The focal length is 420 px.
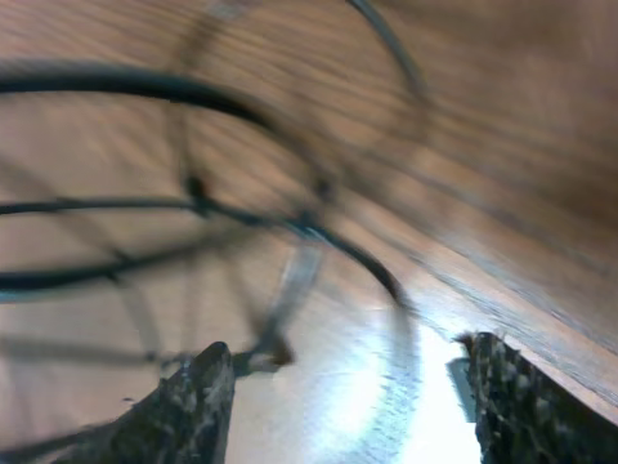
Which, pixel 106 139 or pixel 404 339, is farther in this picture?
pixel 106 139

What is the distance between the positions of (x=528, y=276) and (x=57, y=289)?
341 mm

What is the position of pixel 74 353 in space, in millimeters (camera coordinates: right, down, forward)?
(-174, 91, 324)

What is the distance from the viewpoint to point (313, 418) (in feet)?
0.620

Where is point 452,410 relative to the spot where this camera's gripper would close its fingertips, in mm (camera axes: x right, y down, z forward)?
(46, 32, 56)

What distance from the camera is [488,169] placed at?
0.470ft

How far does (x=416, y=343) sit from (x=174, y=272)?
0.152 m

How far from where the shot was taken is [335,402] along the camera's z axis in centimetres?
18.2

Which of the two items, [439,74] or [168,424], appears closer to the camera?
[168,424]

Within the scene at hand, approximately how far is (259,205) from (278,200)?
1.3 cm

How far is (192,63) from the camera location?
0.242 m

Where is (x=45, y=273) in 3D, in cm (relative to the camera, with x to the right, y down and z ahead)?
(-21.2, 3.4, 35.3)

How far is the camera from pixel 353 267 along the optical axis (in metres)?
0.177

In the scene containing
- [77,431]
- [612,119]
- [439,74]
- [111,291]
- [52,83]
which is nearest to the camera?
[612,119]

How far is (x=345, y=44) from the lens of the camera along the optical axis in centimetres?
18.0

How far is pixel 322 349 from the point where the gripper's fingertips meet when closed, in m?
0.093

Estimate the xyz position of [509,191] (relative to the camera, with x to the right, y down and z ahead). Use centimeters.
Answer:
(6.9, -1.4, 13.9)

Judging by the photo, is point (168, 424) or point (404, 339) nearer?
point (168, 424)

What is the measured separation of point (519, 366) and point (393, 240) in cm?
9.4

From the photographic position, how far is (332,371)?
0.600 feet

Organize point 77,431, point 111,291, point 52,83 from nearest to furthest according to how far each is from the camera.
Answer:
point 111,291 < point 77,431 < point 52,83

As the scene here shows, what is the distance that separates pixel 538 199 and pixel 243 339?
15.2cm

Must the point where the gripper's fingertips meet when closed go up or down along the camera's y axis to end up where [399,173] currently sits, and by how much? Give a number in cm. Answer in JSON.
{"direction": "up", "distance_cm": 5.8}

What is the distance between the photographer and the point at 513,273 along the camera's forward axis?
5.43 inches

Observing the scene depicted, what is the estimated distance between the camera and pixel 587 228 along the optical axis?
12.5 centimetres

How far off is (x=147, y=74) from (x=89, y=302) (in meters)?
0.165

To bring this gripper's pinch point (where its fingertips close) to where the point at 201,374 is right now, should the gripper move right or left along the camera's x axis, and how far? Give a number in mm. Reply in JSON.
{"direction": "left", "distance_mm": 27}
